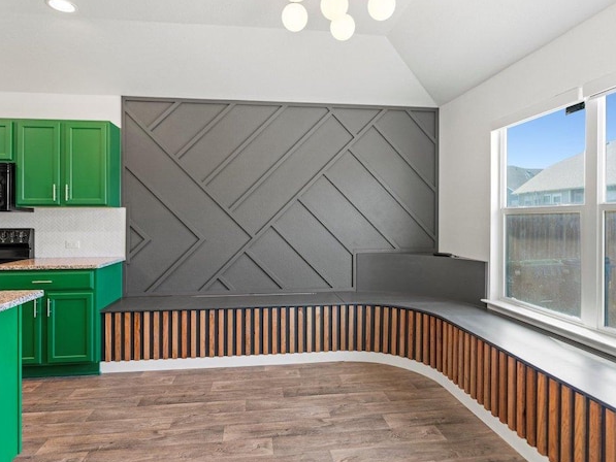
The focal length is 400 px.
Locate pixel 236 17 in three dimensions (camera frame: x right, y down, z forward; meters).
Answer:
(-0.55, -1.65, 3.10)

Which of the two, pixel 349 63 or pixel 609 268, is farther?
pixel 349 63

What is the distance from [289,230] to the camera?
4.11m

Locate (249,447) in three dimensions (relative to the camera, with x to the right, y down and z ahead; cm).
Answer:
(-33, 123, 225)

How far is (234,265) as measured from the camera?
13.2 ft

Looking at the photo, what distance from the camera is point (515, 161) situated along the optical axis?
314cm

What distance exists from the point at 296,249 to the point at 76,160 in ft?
7.10

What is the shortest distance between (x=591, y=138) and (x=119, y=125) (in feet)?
12.7

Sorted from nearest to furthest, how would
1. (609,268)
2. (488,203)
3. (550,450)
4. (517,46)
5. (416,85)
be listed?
1. (550,450)
2. (609,268)
3. (517,46)
4. (488,203)
5. (416,85)

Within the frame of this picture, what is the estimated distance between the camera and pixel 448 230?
162 inches

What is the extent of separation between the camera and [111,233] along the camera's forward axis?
3.87 metres

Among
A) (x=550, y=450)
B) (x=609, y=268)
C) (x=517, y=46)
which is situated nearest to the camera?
(x=550, y=450)

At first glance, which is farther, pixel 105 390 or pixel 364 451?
pixel 105 390

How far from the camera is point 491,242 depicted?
10.9 feet

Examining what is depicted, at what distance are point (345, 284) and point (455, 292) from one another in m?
1.11

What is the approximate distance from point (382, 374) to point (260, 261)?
1.60m

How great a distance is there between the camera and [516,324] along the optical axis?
2835mm

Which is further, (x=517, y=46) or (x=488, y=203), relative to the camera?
(x=488, y=203)

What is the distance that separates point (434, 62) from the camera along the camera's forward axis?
11.3 ft

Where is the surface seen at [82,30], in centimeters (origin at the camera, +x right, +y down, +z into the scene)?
(-179, -159, 318)

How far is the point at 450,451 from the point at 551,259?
4.83 ft

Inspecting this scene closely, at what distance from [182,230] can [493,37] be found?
3119 millimetres

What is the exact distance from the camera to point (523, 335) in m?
2.55
